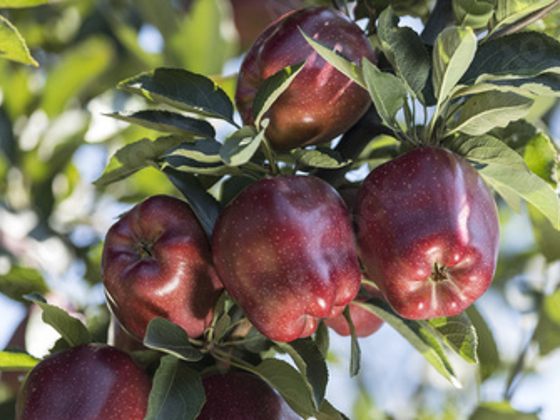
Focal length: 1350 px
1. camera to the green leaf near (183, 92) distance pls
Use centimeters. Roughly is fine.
70 centimeters
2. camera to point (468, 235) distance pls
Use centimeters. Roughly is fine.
68 centimeters
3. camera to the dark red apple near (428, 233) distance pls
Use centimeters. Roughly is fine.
68 centimeters
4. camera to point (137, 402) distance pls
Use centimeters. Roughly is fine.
70 centimeters
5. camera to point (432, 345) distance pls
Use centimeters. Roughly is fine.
72 centimeters
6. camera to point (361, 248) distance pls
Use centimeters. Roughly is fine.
70 centimeters
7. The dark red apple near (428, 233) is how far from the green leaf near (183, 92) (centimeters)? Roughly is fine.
15 centimeters
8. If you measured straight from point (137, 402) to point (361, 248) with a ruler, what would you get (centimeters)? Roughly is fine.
14 centimeters
